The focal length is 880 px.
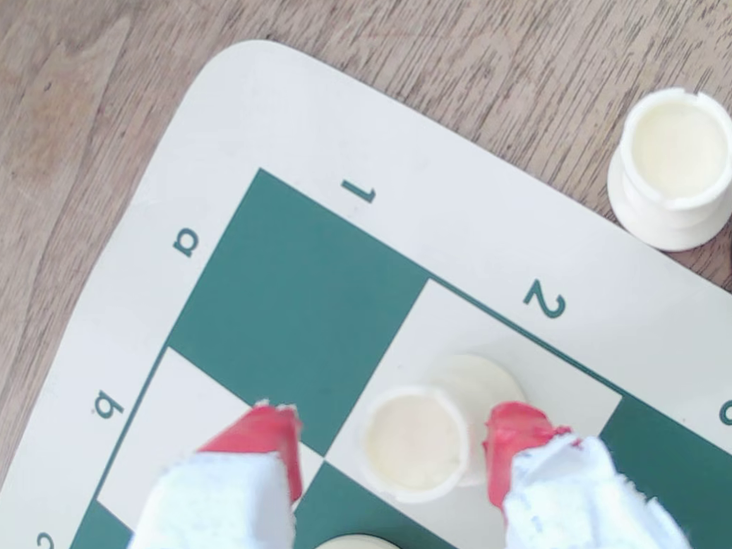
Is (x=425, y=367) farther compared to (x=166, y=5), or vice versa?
(x=166, y=5)

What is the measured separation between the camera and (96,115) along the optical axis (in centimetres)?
17.2

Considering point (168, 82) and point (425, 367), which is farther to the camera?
point (168, 82)

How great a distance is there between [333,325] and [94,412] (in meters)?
0.06

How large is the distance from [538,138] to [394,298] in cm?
3.6

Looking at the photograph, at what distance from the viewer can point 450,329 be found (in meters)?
0.14

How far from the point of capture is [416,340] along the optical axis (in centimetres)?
14.7

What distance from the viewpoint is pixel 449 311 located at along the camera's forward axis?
145 mm

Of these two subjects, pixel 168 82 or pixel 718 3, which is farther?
pixel 168 82

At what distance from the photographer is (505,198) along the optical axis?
0.14 metres

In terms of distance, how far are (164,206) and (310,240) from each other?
0.03 m

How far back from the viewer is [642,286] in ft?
0.44

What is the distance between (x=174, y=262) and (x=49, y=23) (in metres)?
0.07

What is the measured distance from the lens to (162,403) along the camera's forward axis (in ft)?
0.53

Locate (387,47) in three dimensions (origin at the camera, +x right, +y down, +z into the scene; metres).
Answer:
(0.004, -0.041, 0.152)

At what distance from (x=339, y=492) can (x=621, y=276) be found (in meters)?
0.06

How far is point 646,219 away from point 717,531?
0.05 metres

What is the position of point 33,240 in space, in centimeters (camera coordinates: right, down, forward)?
(-7.2, -0.7, 17.6)

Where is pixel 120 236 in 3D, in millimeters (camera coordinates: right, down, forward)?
(-49, -7, 167)

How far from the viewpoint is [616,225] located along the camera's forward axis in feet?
0.46

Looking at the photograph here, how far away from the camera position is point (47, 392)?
171 mm
